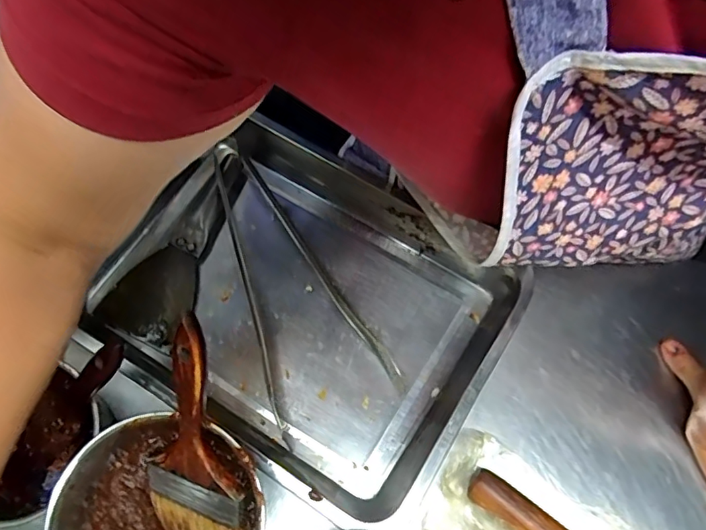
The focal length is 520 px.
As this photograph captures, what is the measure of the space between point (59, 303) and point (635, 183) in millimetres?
347

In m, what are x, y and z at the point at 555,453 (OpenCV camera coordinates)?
(0.187, 0.177, 0.481)

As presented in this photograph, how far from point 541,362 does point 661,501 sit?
0.158 metres

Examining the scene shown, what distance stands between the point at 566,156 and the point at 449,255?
0.251 meters

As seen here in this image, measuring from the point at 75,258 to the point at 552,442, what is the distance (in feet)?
1.423

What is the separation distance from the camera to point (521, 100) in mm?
252

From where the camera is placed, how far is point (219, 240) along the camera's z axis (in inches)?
21.46

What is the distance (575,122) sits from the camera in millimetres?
277

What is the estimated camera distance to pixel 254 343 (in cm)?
50.7

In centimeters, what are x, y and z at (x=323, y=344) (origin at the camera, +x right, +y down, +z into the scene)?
(-3.1, 8.1, 51.1)

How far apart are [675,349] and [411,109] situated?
411 millimetres

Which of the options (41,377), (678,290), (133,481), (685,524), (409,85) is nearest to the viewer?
(409,85)

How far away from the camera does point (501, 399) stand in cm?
50.2

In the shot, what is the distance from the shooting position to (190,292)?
62.0cm

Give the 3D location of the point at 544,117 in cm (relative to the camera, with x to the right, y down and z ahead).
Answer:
(9.0, -6.9, 26.5)

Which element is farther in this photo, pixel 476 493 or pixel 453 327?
pixel 453 327

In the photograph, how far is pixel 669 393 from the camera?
0.523 meters

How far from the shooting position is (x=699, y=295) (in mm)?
543

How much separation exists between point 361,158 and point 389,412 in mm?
254

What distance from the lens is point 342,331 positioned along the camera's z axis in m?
0.518

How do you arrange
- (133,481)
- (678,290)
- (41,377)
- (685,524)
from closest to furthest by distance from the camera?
(41,377) < (133,481) < (685,524) < (678,290)

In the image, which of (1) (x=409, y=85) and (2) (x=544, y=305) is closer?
(1) (x=409, y=85)

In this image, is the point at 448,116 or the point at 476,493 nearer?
the point at 448,116
